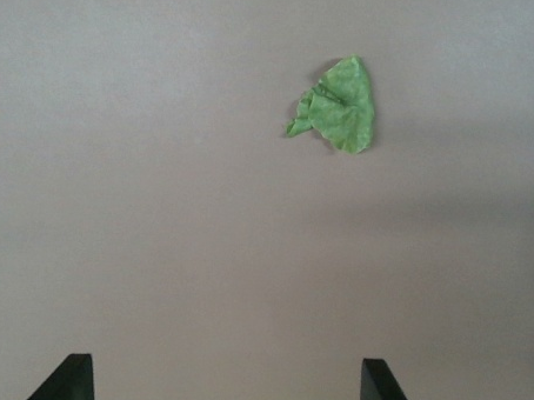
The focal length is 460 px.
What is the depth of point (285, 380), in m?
0.662
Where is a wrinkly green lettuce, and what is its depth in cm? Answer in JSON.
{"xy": [335, 108], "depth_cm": 54.5}
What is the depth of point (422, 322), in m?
0.630
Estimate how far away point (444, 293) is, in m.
0.618
